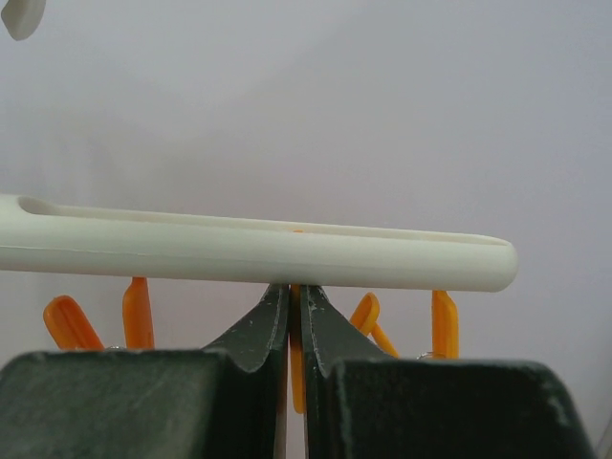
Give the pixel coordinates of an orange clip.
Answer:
(295, 369)

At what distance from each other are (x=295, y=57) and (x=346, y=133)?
3.07 inches

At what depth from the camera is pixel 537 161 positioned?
1.026ft

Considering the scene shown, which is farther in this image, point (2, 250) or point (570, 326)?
point (570, 326)

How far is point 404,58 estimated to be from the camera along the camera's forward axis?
31.0 centimetres

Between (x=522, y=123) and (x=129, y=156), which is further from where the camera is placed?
(x=129, y=156)

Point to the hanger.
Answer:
[249, 252]

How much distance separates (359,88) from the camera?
1.051ft

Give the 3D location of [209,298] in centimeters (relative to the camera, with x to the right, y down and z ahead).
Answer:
(-10.1, 7.0, 39.5)

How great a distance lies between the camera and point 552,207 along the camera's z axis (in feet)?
1.048

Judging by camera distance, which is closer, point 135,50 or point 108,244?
point 108,244

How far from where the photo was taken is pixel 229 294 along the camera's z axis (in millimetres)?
390

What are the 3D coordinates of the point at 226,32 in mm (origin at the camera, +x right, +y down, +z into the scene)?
(-69, -172, 320)

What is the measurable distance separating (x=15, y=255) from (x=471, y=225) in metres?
0.325

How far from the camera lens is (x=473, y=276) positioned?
135 millimetres

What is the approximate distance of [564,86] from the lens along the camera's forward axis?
0.296 meters

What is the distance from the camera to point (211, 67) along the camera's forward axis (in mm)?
329

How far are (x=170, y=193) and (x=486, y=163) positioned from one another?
0.292m

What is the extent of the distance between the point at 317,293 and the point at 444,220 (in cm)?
24.8
